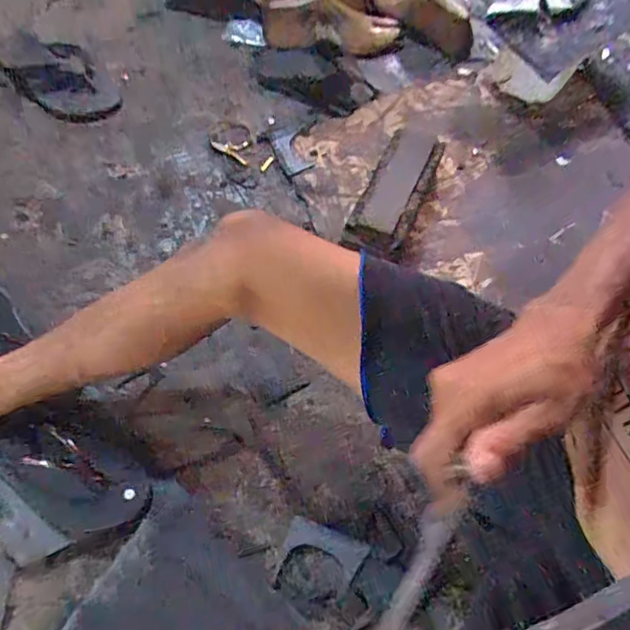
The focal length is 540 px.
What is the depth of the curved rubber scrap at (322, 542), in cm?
62.5
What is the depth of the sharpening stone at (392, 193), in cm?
79.6
